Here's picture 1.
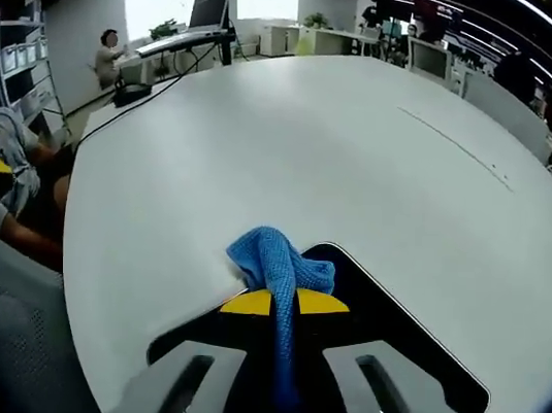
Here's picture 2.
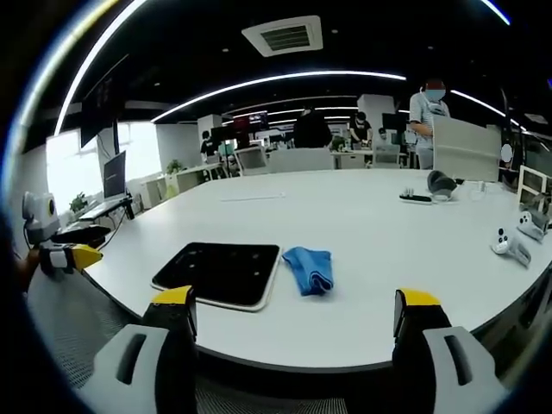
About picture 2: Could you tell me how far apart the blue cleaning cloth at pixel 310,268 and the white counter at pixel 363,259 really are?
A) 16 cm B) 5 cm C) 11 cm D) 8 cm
C
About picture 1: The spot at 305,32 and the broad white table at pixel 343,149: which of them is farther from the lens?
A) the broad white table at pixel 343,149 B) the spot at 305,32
B
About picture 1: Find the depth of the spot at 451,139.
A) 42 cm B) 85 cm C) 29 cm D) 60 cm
C
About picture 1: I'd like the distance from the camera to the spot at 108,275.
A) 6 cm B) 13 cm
B
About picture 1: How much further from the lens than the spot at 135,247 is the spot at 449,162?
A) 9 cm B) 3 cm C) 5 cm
A
